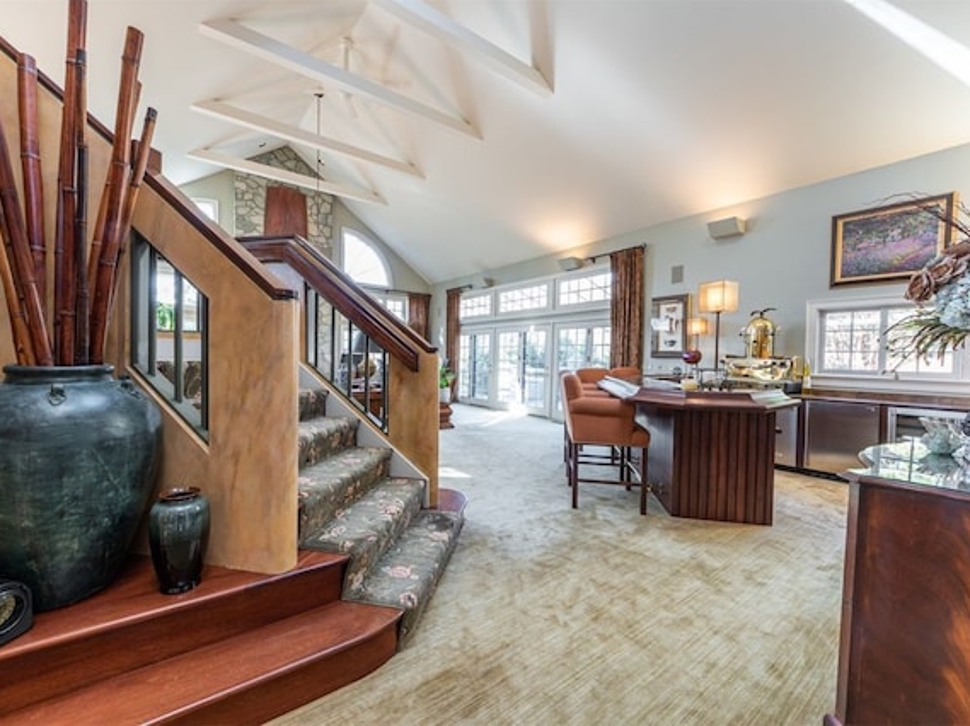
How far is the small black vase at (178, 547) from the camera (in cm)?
139.2
